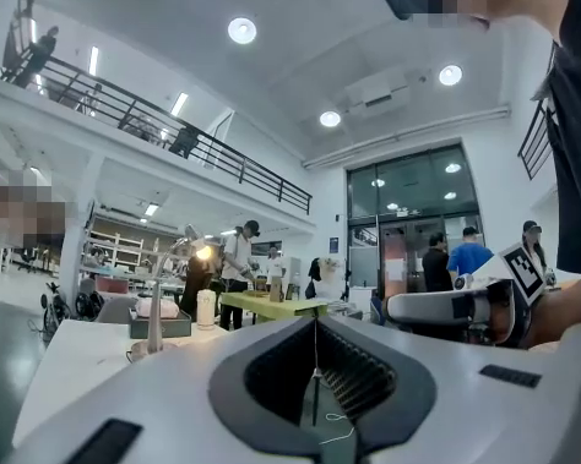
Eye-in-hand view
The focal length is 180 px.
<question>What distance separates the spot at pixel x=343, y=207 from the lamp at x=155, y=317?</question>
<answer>Around 5.16m.</answer>
